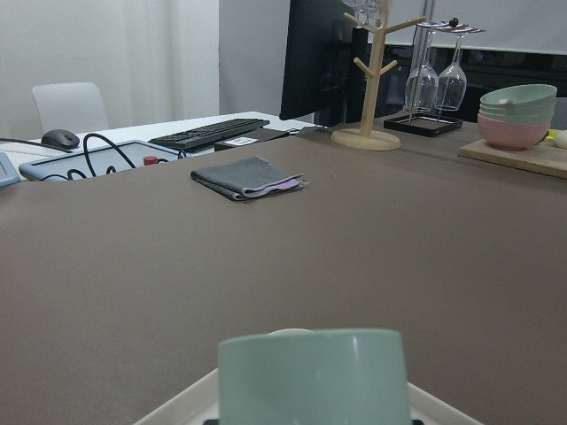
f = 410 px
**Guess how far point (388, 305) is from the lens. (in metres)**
0.340 m.

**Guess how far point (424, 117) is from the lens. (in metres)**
1.161 m.

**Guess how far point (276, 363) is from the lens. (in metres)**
0.109 m.

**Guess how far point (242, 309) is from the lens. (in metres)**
0.323 m.

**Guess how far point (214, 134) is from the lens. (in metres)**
1.185 m.

